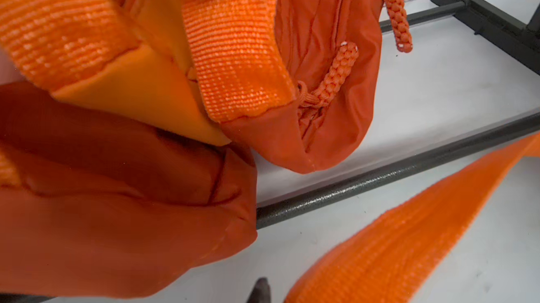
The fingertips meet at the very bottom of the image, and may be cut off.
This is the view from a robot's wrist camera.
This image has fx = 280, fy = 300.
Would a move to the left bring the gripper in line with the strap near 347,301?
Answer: no
